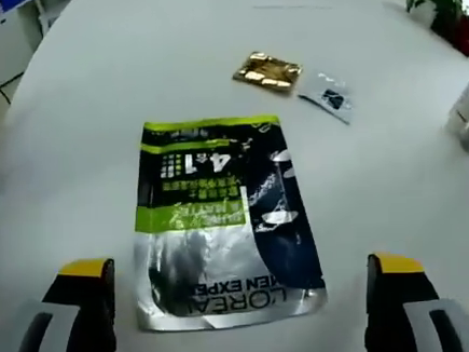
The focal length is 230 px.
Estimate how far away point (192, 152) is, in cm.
17.4
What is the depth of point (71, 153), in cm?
16.8
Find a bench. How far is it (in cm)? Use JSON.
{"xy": [114, 45], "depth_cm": 27.5}
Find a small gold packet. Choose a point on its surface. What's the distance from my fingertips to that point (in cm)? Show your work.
Where the fingertips would meet: pixel (233, 242), depth ~ 12.4 cm
Small gold packet: pixel (266, 70), depth ~ 24.2 cm
Forward = object depth - fingertip depth = 24.2 - 12.4 = 11.8 cm
Right of the fingertips ~ 3.5 cm
Down from the fingertips ~ -14.3 cm
Straight-line distance = sqrt(forward**2 + right**2 + down**2) = sqrt(11.8**2 + 3.5**2 + (-14.3)**2) = 18.9 cm
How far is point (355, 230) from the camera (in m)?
0.145
